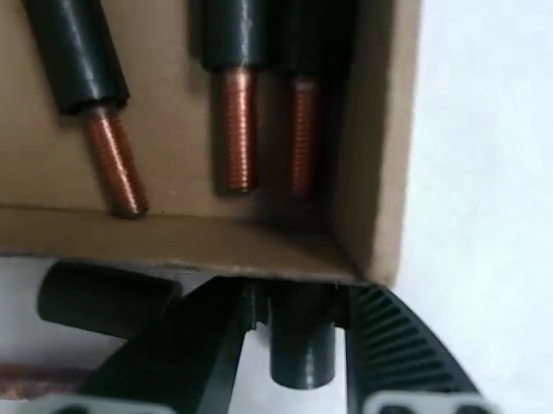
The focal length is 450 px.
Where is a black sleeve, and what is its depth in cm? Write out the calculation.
Pixel: (302, 354)
Edge pixels: (271, 335), (335, 336)
Size in the image = √((335 − 271)² + (336 − 335)²) = 64 px
Real size ≈ 1.7 cm
Depth = focal length × real size ÷ size in the image = 450 × 1.7 ÷ 64 = 12.0 cm
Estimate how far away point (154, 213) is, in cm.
12.4
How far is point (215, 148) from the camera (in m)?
0.121
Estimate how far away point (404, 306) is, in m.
0.111
